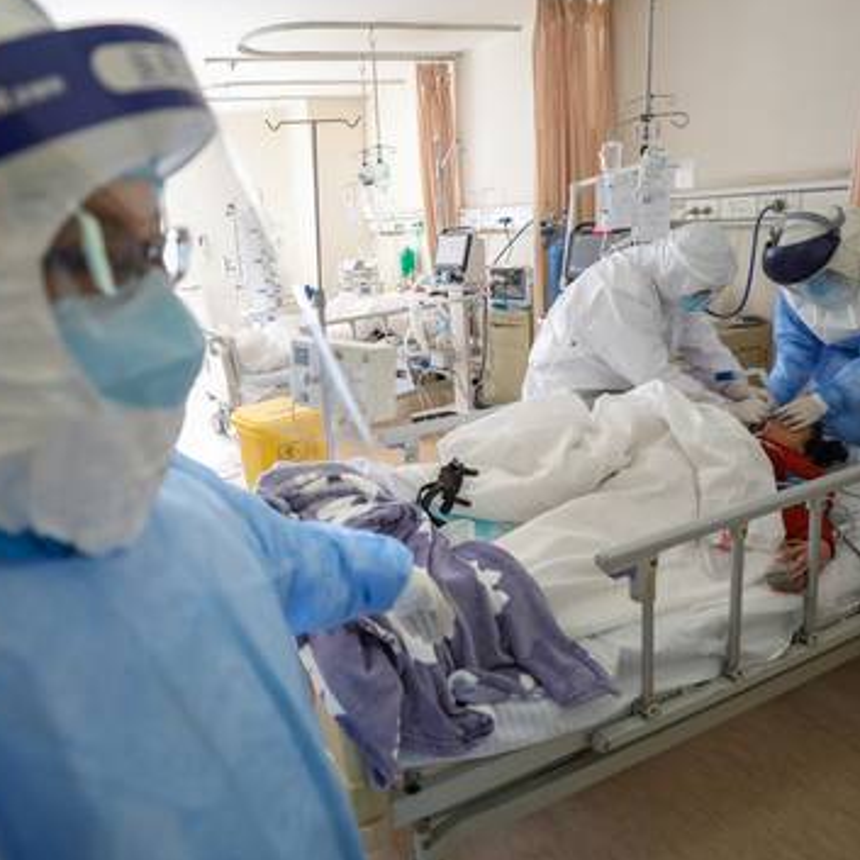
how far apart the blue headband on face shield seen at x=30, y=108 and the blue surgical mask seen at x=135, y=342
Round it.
~15 centimetres.
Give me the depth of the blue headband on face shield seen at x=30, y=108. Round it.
~47 centimetres.
